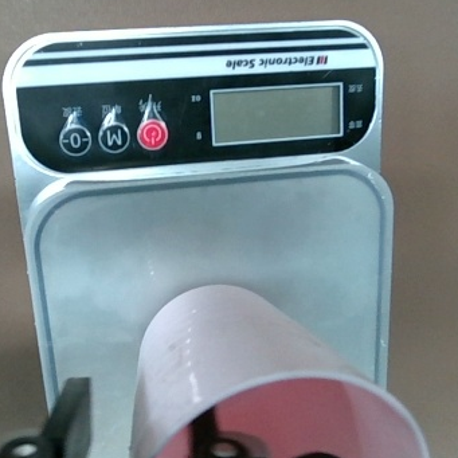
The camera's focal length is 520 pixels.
**Find: distance between gripper tips and the pink cup at (259, 404). Report lengths in cm. Digits only.**
4.9

